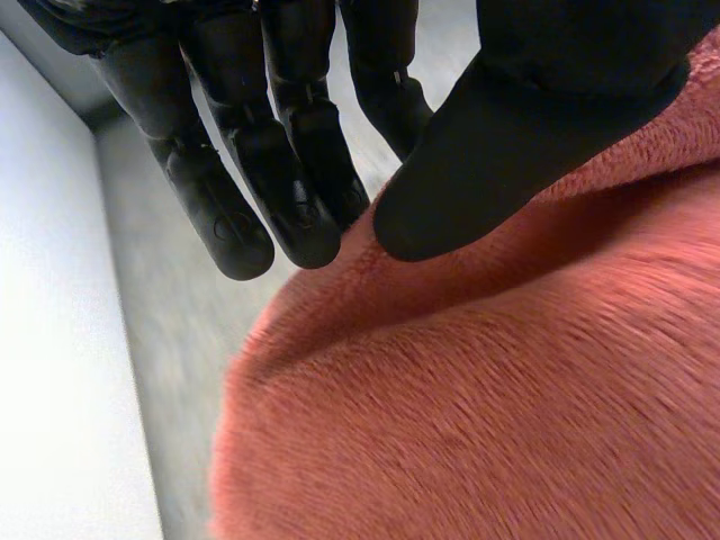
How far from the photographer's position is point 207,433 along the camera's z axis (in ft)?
2.137

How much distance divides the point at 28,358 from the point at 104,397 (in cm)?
13.0

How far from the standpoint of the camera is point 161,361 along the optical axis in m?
0.739

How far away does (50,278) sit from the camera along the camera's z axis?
658mm

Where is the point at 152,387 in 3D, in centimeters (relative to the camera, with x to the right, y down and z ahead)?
(-34.1, 18.6, 71.9)

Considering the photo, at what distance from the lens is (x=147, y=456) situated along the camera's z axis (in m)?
0.658

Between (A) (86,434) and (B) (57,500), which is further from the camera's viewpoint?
(A) (86,434)

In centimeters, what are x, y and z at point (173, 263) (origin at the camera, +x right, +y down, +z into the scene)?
(-35.9, -1.9, 84.5)

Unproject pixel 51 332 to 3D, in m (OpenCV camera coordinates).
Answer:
(-0.426, 0.081, 0.601)

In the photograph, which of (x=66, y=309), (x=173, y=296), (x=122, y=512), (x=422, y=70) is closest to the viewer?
(x=122, y=512)

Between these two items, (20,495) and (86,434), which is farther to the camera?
(86,434)

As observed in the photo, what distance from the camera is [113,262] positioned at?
2.866ft

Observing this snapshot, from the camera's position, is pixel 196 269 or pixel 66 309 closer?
pixel 66 309

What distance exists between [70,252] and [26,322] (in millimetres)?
211

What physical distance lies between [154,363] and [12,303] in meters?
0.236

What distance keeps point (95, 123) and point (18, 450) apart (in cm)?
96.8

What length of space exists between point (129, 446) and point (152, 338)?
0.195m

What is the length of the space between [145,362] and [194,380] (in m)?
0.116

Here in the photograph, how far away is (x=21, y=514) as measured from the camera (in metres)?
0.431

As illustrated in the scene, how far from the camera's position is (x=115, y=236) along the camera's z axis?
0.923m

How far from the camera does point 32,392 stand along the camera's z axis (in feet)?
1.692

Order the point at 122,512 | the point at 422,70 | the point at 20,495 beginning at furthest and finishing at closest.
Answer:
the point at 422,70 → the point at 122,512 → the point at 20,495

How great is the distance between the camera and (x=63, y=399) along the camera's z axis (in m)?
0.557
